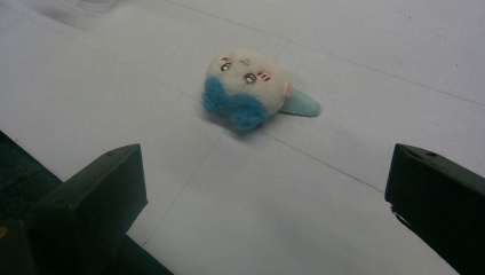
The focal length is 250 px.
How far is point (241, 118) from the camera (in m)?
0.17
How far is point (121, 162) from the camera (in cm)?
7.7
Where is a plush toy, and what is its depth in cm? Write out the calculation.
Position in the image: (252, 87)
Opposite edges: (241, 131), (277, 64)
Apparent span = √((277 − 241)² + (131 − 64)²) = 76 px
True span ≈ 5.3 cm
Depth = focal length × true span ÷ apparent span = 250 × 5.3 ÷ 76 = 17.4 cm
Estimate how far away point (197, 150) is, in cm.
18.6
